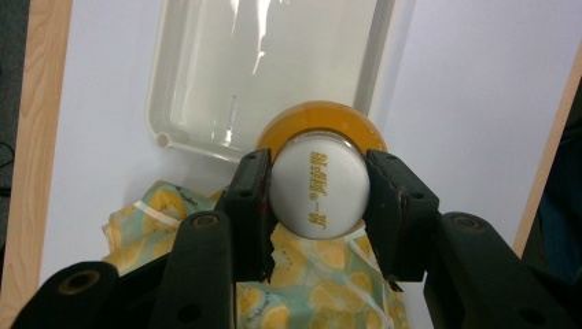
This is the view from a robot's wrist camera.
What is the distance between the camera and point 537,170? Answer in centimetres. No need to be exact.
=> Its depth is about 27 centimetres.
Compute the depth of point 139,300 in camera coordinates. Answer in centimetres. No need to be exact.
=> Approximately 6 centimetres.
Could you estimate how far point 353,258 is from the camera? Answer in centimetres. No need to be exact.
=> It's roughly 27 centimetres from the lens.
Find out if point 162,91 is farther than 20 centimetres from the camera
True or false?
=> True
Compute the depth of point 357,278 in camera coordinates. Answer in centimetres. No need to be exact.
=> It's about 26 centimetres away.
